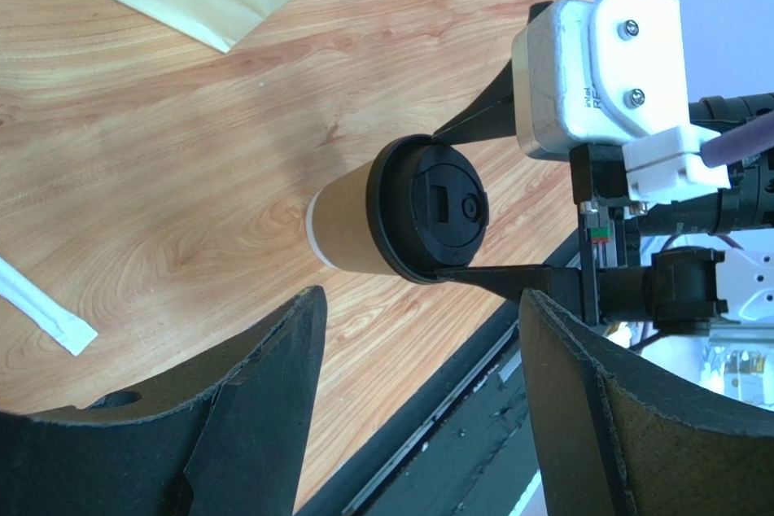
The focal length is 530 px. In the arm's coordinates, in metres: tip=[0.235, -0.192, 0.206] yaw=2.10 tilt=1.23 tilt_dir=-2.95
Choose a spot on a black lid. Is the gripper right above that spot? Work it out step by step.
Black lid: pixel (426, 195)
Going straight down, the gripper lands at: (177, 323)
Gap right in the image ~ 0.090 m
Gap up in the image ~ 0.070 m
Image right, in the arm's axes = (cos(yaw), sin(yaw)) = (cos(2.10), sin(2.10)) = (-0.505, 0.863)
Image up, in the arm's axes = (-sin(yaw), cos(yaw)) = (-0.863, -0.505)
Move = gap right * image right + gap up * image up = 0.090 * (-0.505, 0.863) + 0.070 * (-0.863, -0.505) = (-0.106, 0.042) m
Goal = tip + move = (0.235, -0.192) + (-0.106, 0.042) = (0.129, -0.150) m
Distance to move = sqrt((-0.106)**2 + 0.042**2) = 0.114 m
Lined up (within 0.02 m)? 0.114 >= 0.02, so no
